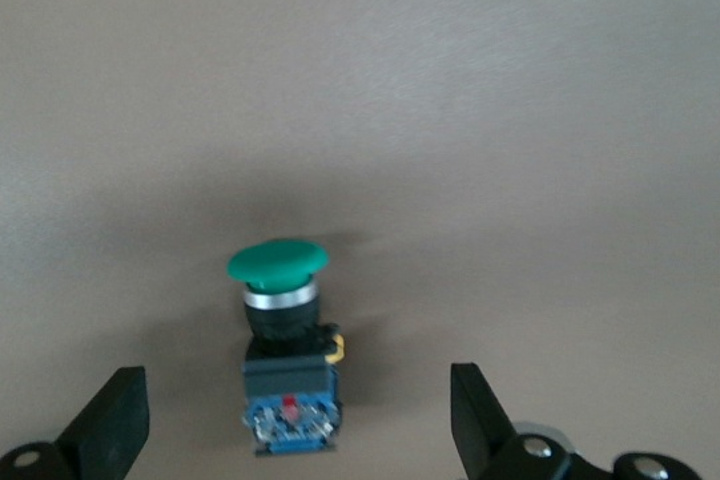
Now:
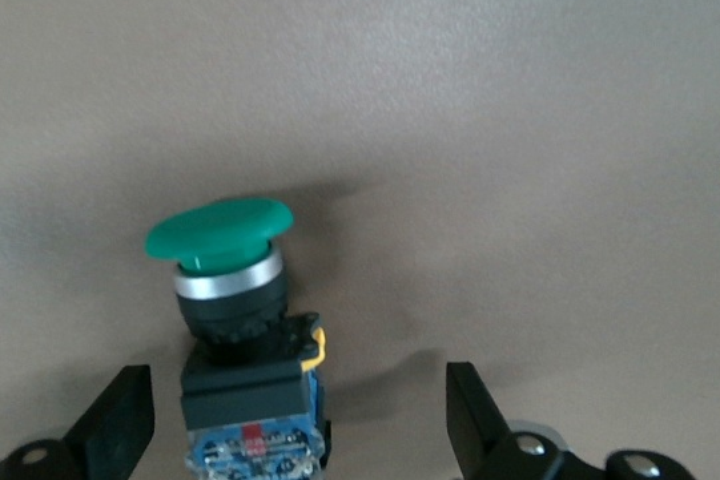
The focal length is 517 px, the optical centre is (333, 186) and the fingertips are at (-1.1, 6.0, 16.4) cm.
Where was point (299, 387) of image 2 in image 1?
[323, 374]
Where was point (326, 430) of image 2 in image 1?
[340, 406]
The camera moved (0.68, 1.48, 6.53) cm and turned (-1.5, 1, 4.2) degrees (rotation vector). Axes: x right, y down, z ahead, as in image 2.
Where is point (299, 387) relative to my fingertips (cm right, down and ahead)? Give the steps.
Match in image 1: (323, 374)
Lens distortion: small, but the shift is too small to rely on once the turn is undone
Depth ≈ 13.3 cm
Right of the camera = (x − centre x) × depth / focal length = (299 − 333) × 13.3 / 517 = -0.9 cm
Down from the camera = (y − centre y) × depth / focal length = (387 − 186) × 13.3 / 517 = 5.2 cm
Offset = (right, down, depth) − fingertips = (-0.9, 5.2, 13.3) − (-1.1, 6.0, 16.4) = (0.2, -0.8, -3.1) cm
If I closed now, would that point be between the fingertips? maybe
